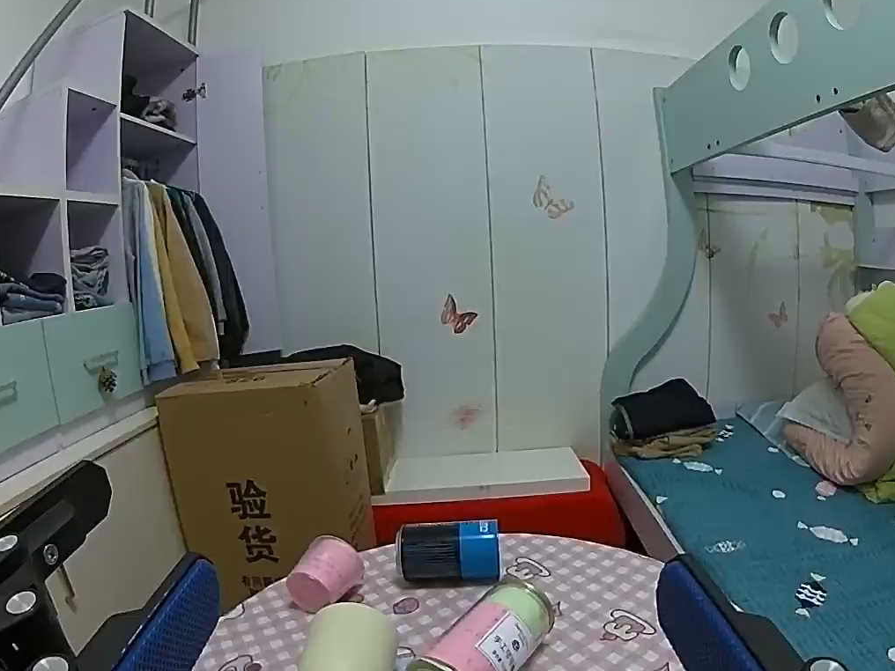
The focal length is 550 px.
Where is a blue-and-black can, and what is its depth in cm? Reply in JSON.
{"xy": [432, 554], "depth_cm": 56.8}
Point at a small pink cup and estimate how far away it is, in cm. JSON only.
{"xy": [329, 570], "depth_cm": 54.5}
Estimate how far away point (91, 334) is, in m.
1.094
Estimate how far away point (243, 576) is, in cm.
129.1
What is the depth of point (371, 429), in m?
1.591
